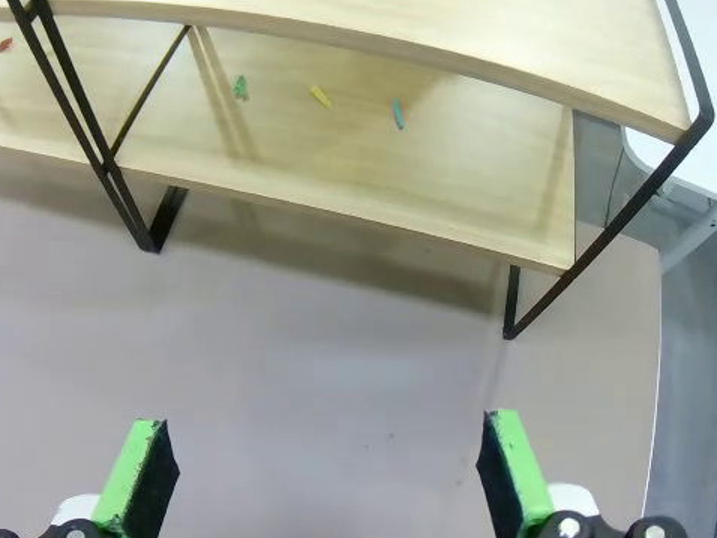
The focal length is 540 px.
Depth to the surface at (447, 174), please. Give it in centimeters. Answer: 44.8
Depth to the surface at (353, 134), please. Give it in centimeters. Answer: 45.9
Depth to the surface at (69, 117), please. Give it in centimeters. Answer: 35.9
Depth to the surface at (539, 222), please. Give it in centimeters. Answer: 43.5
Depth to the surface at (525, 135), please. Give it in centimeters. Answer: 47.6
Depth to the surface at (453, 242), please. Give it in centimeters. Answer: 42.2
